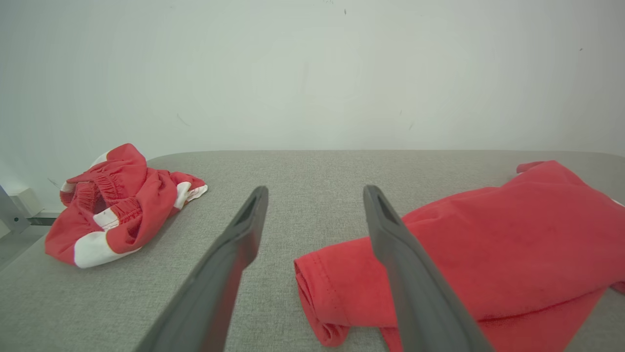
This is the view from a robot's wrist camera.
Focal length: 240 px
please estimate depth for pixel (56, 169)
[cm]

About 67.2 centimeters

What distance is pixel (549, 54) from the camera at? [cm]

About 52.0 centimeters

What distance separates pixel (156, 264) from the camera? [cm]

About 22.8 centimeters

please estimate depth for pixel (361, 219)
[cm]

About 26.7 centimeters

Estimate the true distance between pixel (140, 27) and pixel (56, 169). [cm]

About 52.2 centimeters

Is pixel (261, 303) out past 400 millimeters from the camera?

No

